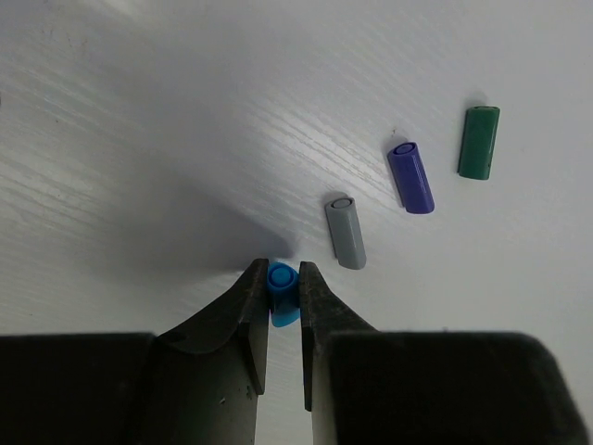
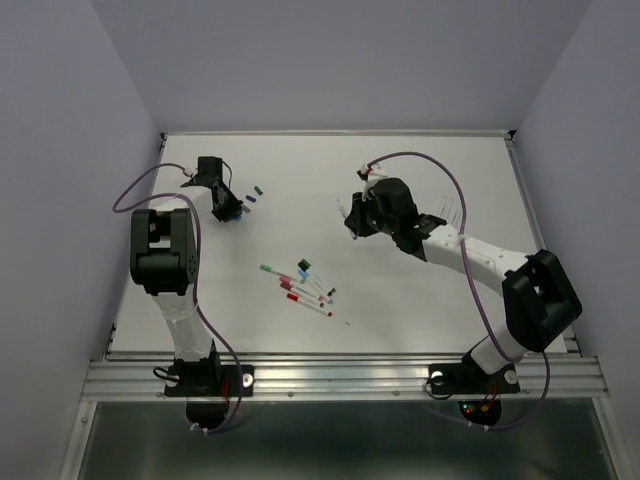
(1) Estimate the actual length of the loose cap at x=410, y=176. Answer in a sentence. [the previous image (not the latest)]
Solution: Lengthwise, the loose cap at x=410, y=176 comes in at around 3.1cm.
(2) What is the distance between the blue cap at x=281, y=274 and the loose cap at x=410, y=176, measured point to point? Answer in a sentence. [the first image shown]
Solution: The real-world distance between the blue cap at x=281, y=274 and the loose cap at x=410, y=176 is approximately 6.6cm.
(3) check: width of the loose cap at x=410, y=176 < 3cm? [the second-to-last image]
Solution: Yes
